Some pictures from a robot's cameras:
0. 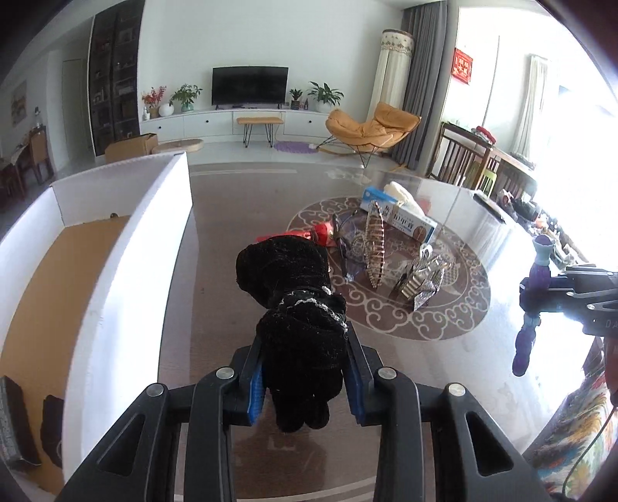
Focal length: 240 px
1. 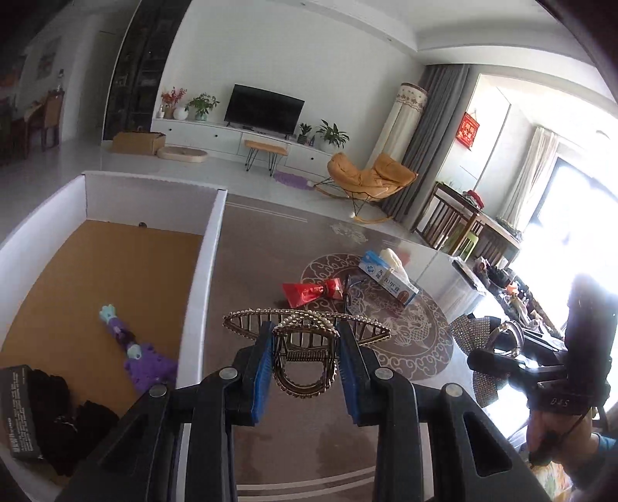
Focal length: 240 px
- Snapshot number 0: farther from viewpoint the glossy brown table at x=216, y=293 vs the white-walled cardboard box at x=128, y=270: the glossy brown table
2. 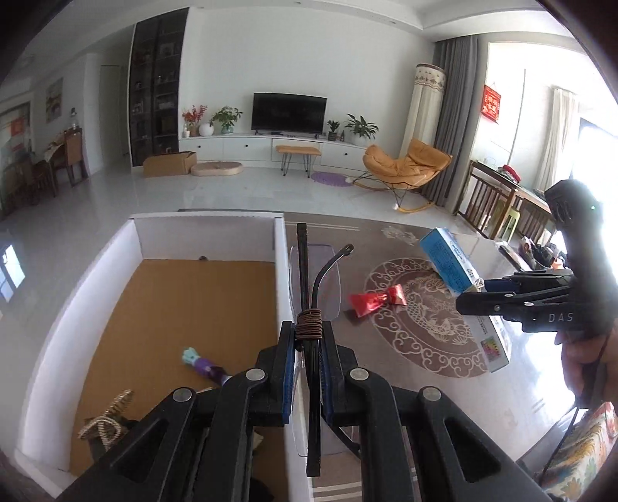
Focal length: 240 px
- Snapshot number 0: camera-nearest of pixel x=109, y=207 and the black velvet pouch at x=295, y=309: the black velvet pouch at x=295, y=309
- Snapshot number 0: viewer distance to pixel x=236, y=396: 7 cm
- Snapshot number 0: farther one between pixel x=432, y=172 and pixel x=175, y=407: pixel x=432, y=172
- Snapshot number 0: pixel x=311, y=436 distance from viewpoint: 16 cm
